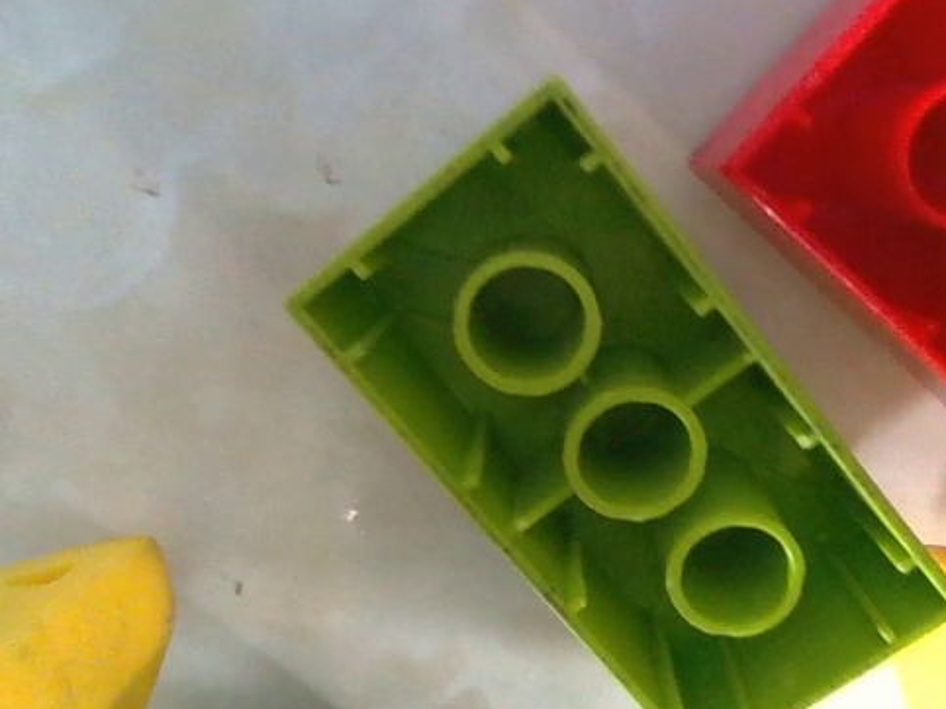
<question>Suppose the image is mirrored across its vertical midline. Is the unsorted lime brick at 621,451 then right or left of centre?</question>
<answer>left</answer>
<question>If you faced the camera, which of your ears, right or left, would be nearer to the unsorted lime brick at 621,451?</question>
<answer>left</answer>
